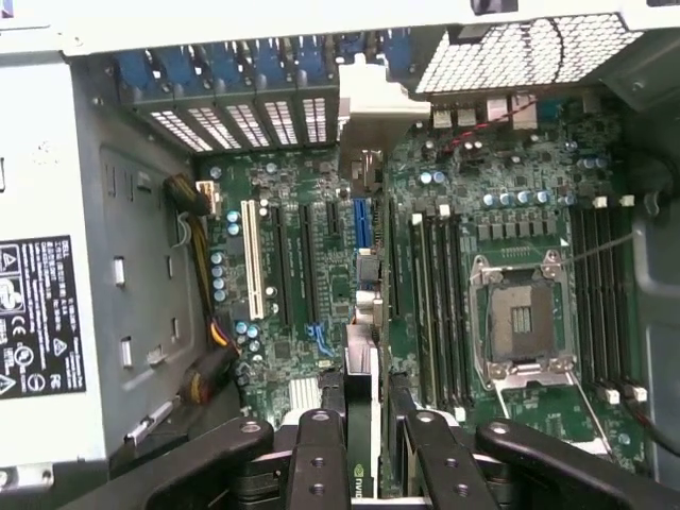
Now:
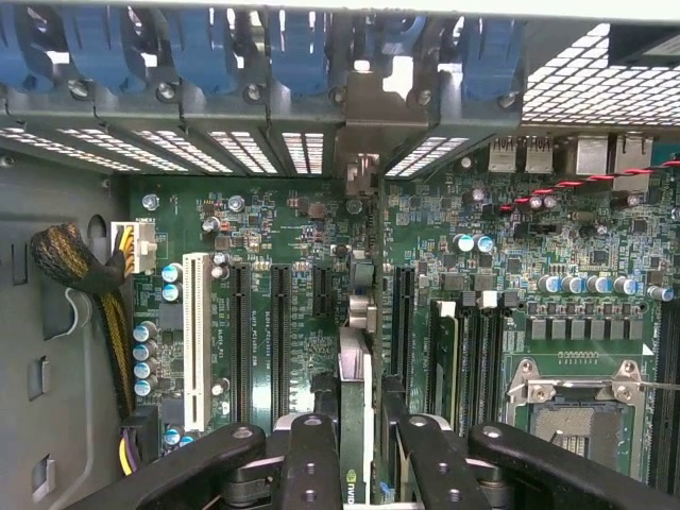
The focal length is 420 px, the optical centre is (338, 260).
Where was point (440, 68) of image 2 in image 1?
[378, 57]
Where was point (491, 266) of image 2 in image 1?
[446, 193]
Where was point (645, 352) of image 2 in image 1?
[562, 243]
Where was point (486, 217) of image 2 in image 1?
[438, 161]
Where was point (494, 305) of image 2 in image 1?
[448, 214]
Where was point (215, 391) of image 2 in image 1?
[268, 292]
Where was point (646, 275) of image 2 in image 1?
[555, 190]
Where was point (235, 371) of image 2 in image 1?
[280, 280]
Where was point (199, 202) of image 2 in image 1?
[247, 169]
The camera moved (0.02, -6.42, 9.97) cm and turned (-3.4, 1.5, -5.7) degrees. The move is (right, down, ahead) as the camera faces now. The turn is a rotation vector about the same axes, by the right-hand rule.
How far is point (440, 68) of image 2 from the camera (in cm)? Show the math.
Match in image 1: (378, 57)
Lens distortion: small
With the camera's turn undone = (378, 57) rotated by (3.4, -1.5, 5.7) degrees = (390, 31)
Parallax in x = 390 - 440 = -50 px
Pixels from centre = 390 - 338 = 52 px
Depth = (focal length * move right - pixels from centre * move ahead) / parallax = (420 * 0.02 - 52 * 9.97) / (-50) = (8.4 - 518.44) / (-50) = -510.04 / (-50) = 10.2 cm
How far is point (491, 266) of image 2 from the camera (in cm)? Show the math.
Match in image 1: (446, 193)
Lens distortion: small
With the camera's turn undone = (446, 193) rotated by (3.4, -1.5, 5.7) degrees = (443, 178)
Parallax in y = 178 - 266 = -88 px
Pixels from centre = 178 - 260 = -82 px
Depth = (focal length * move down - pixels from centre * move ahead) / parallax = (420 * (-6.42) - (-82) * 9.97) / (-88) = (-2696.4 - (-817.54)) / (-88) = -1878.86 / (-88) = 21.4 cm
